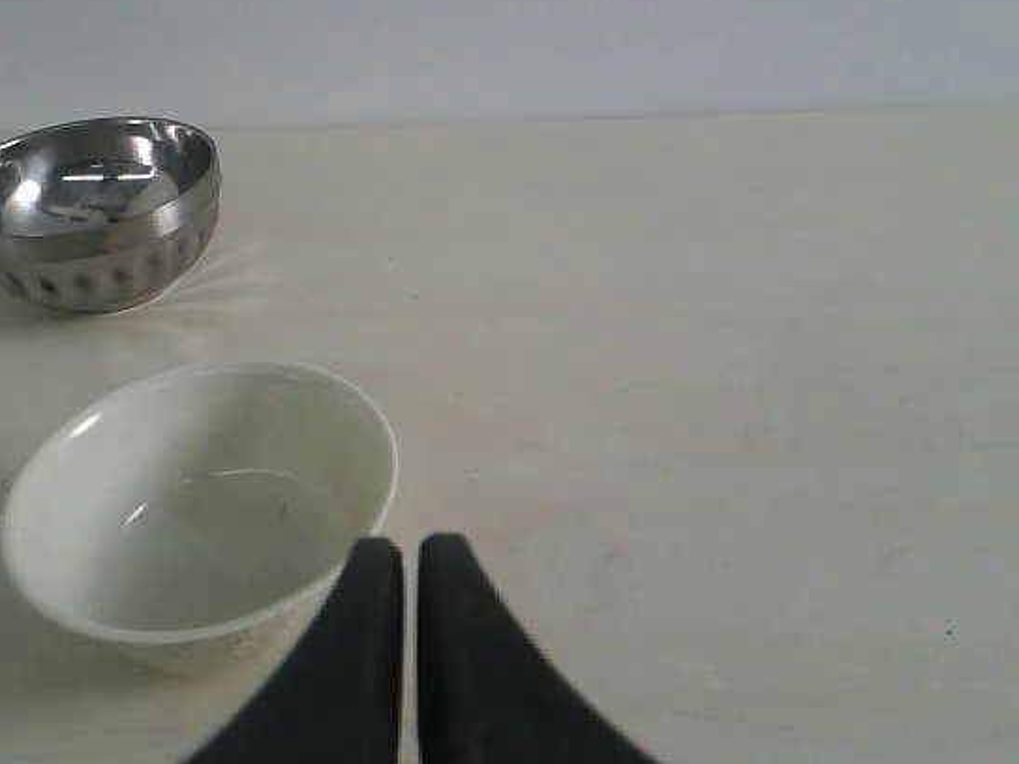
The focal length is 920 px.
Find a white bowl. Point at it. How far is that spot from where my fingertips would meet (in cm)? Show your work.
Where the fingertips would meet: pixel (411, 600), depth ≈ 12.0 cm
White bowl: pixel (190, 513), depth ≈ 35.9 cm
Ahead = object depth − fingertip depth = 35.9 − 12.0 = 23.9 cm
Right of the fingertips ≈ -8.7 cm
Down from the fingertips ≈ 2.9 cm
Distance = √(ahead² + right² + down²) = √(23.9² + (-8.7)² + 2.9²) = 25.6 cm
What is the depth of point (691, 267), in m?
0.508
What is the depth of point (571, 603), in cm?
32.7
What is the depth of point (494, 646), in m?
0.088
